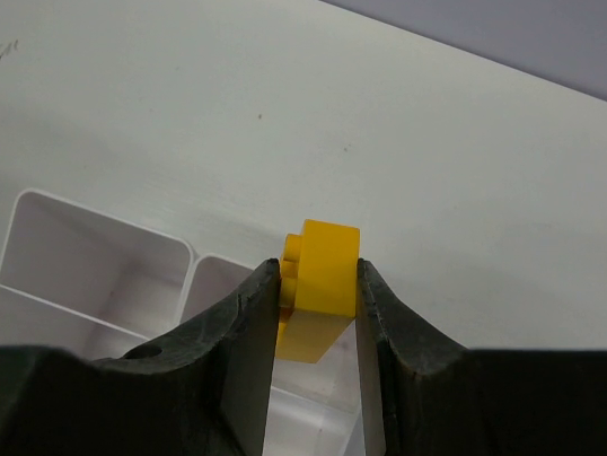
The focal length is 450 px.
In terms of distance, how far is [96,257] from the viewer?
29.9 centimetres

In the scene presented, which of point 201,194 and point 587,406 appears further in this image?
point 201,194

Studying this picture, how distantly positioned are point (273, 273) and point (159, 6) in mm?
400

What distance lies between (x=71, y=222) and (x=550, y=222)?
351 mm

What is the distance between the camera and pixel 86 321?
0.316 metres

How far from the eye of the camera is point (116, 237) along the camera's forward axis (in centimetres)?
26.2

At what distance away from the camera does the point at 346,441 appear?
0.994ft

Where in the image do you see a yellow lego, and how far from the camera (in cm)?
(320,288), 13.6 cm

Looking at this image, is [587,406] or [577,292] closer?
[587,406]

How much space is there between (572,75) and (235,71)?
0.309 metres

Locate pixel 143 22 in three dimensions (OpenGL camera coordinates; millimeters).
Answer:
(-152, 197, -425)

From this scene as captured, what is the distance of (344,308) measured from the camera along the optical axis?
13.6 cm

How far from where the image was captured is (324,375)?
12.67 inches

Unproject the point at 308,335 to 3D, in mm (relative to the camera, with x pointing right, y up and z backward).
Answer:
(2, -38, -159)

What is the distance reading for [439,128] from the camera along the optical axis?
1.267ft

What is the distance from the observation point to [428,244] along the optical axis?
35.3 centimetres

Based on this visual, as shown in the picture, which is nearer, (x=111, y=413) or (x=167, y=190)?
(x=111, y=413)

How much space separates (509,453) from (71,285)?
301mm
